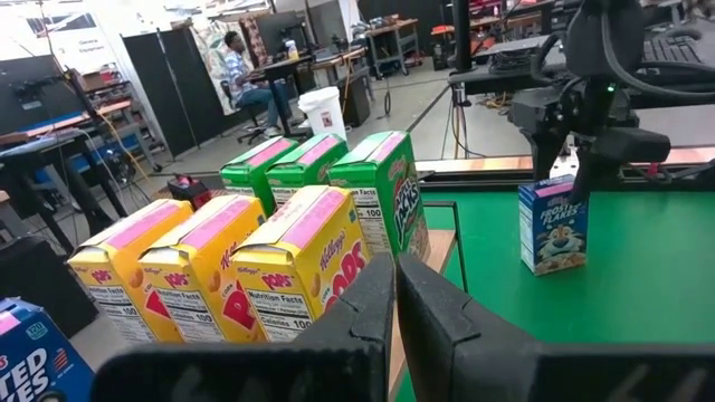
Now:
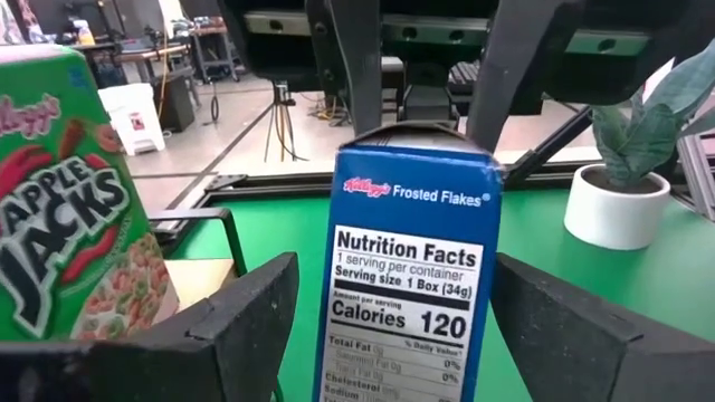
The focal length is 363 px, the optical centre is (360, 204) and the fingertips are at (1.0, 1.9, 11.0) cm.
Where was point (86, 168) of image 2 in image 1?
[410, 182]
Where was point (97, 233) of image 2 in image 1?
[412, 211]
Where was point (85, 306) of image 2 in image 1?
[409, 241]
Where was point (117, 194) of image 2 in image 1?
[416, 194]
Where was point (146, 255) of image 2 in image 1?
[422, 223]
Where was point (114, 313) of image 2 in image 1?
[415, 247]
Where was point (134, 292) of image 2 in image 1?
[420, 240]
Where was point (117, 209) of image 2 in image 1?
[416, 200]
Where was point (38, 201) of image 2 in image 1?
[401, 197]
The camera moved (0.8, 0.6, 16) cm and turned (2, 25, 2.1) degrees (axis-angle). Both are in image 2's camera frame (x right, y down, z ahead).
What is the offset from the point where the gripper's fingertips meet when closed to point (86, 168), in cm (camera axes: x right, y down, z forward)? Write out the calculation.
Match in image 1: (410, 182)
Lens distortion: small
With the camera's turn undone = (410, 182) rotated by (-2, -25, -2.1) degrees = (247, 195)
Disparity in x = 247 − 86 = 161 px
Pixels from centre = 247 − 360 = -113 px
Depth = (focal length × move right − pixels from centre × move ahead) ÷ disparity = (363 × 0.8 − (-113) × 16) ÷ 161 = (290.4 − (-1808)) ÷ 161 = 2098.4 ÷ 161 = 13.0 cm
Right of the camera = (x − centre x) × depth ÷ focal length = (86 − 360) × 13.0 ÷ 363 = -9.8 cm
Down from the camera = (y − centre y) × depth ÷ focal length = (168 − 204) × 13.0 ÷ 363 = -1.3 cm
Offset = (right, down, depth) − fingertips = (-9.8, -1.3, 13.0) − (1.0, 1.9, 11.0) = (-10.8, -3.2, 2.0) cm
Is that point where the fingertips would close? no
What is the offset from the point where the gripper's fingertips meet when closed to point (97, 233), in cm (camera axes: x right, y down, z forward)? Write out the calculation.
Match in image 1: (412, 211)
Lens distortion: small
With the camera's turn undone = (412, 211) rotated by (-2, -25, -2.1) degrees = (251, 225)
Disparity in x = 251 − 97 = 154 px
Pixels from centre = 251 − 360 = -109 px
Depth = (focal length × move right − pixels from centre × move ahead) ÷ disparity = (363 × 0.8 − (-109) × 16) ÷ 154 = (290.4 − (-1744)) ÷ 154 = 2034.4 ÷ 154 = 13.2 cm
Right of the camera = (x − centre x) × depth ÷ focal length = (97 − 360) × 13.2 ÷ 363 = -9.6 cm
Down from the camera = (y − centre y) × depth ÷ focal length = (233 − 204) × 13.2 ÷ 363 = 1.1 cm
Offset = (right, down, depth) − fingertips = (-9.6, 1.1, 13.2) − (1.0, 1.9, 11.0) = (-10.6, -0.8, 2.2) cm
Is that point where the fingertips would close? no
